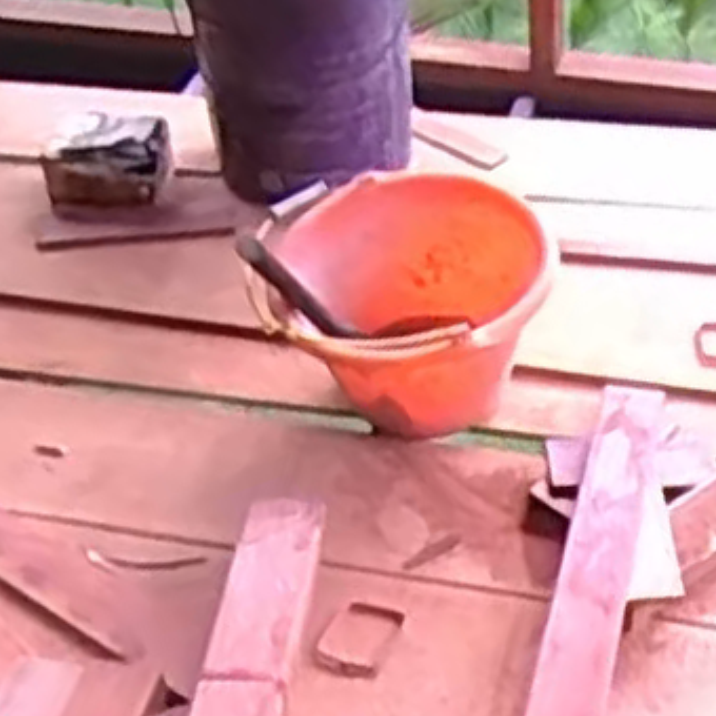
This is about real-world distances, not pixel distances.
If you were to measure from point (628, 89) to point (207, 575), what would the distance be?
1.11 metres

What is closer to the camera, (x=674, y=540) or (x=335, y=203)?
(x=674, y=540)

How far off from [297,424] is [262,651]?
430mm

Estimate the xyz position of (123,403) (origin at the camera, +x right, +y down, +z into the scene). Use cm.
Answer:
(-27.1, 5.4, 162.6)

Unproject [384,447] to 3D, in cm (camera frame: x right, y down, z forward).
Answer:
(3.1, 10.2, 154.9)

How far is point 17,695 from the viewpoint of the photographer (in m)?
1.27

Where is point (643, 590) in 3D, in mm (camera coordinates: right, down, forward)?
(275, 224, 1289)

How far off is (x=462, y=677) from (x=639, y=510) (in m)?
0.25

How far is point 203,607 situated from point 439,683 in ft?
0.79

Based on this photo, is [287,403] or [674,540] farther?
[287,403]

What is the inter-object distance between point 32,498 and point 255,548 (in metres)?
0.36

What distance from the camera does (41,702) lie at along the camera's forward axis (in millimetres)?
1263

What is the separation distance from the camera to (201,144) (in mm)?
2059

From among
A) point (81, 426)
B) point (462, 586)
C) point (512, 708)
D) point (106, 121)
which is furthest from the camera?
point (106, 121)

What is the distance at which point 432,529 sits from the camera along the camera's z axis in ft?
4.74

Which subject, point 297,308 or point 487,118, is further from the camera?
point 487,118

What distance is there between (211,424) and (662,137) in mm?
845

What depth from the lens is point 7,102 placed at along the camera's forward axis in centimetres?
209.1

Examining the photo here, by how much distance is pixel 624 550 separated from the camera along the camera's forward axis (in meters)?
1.32

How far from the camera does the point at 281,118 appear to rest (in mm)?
1750

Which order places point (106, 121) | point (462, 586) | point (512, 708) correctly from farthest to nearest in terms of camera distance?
point (106, 121)
point (462, 586)
point (512, 708)

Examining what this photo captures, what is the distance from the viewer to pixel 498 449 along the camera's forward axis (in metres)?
1.54

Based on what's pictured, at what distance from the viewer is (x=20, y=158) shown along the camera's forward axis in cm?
200.4
